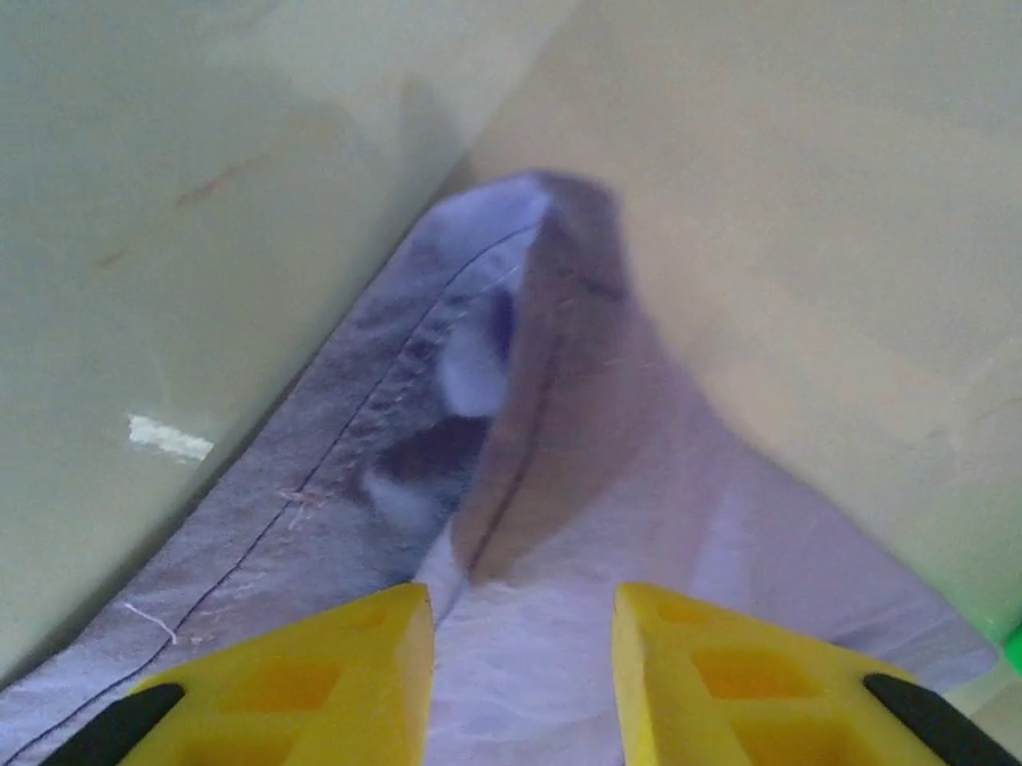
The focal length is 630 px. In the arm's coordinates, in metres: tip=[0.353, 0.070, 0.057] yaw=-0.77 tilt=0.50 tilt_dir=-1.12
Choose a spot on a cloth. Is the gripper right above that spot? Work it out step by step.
Cloth: pixel (639, 481)
Where the gripper would land: (427, 459)
Gap right in the picture ~ 0.055 m
Gap up in the picture ~ -0.034 m
Picture right, in the arm's axes = (cos(yaw), sin(yaw)) = (cos(-0.77), sin(-0.77)) = (0.718, -0.696)
Picture up, in the arm's axes = (-sin(yaw), cos(yaw)) = (0.696, 0.718)
Move = gap right * picture right + gap up * picture up = 0.055 * (0.718, -0.696) + (-0.034) * (0.696, 0.718) = (0.016, -0.063) m
Target = tip + move = (0.353, 0.070) + (0.016, -0.063) = (0.369, 0.007) m
Length of the move = sqrt(0.016**2 + (-0.063)**2) = 0.065 m
Lined up (within 0.02 m)? 0.065 >= 0.02, so no
